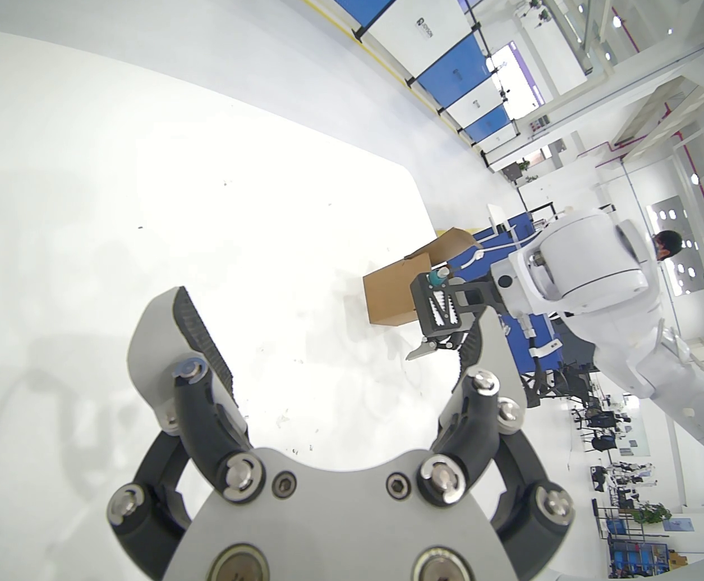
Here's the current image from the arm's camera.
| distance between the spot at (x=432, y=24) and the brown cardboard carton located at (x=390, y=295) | 443.5cm |
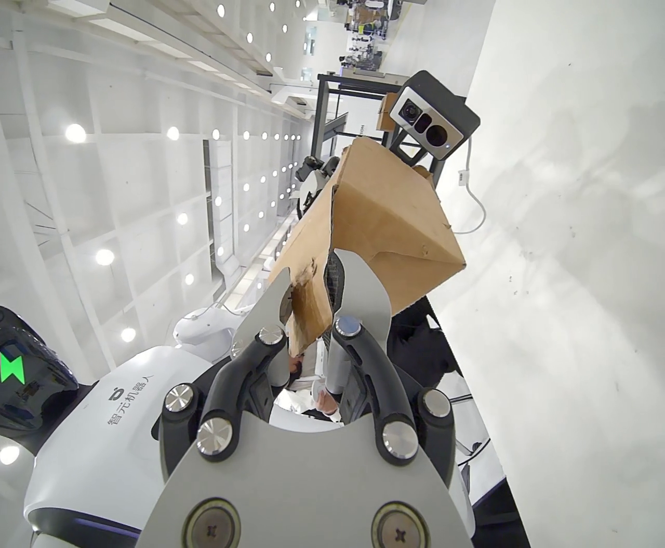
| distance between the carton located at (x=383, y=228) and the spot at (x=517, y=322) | 27.8cm |
